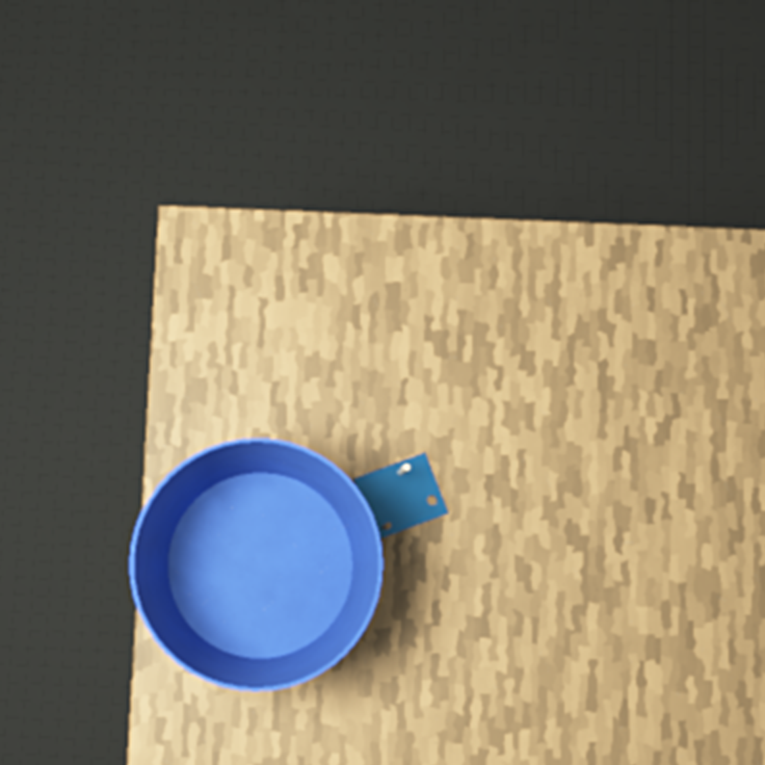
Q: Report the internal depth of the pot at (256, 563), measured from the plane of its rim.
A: 13.0cm.
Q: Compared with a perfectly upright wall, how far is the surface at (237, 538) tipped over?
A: 90 deg.
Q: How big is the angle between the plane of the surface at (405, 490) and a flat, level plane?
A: 0 deg.
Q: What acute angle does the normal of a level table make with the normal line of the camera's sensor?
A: 12 deg.
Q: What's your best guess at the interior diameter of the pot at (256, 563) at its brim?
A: 20.9cm.
